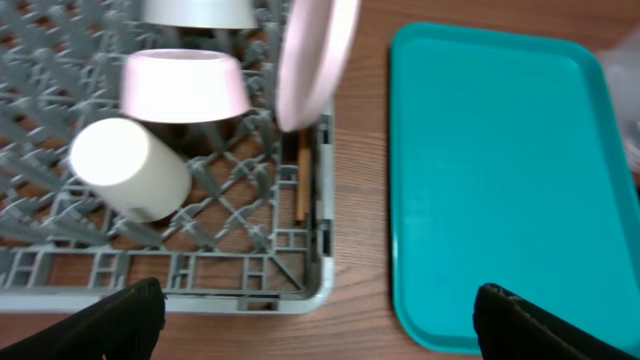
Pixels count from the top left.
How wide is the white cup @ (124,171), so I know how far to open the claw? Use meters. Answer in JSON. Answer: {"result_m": 0.064}
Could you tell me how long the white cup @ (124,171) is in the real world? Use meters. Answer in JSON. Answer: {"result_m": 0.101}
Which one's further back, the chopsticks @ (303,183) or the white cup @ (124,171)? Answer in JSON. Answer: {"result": "chopsticks"}
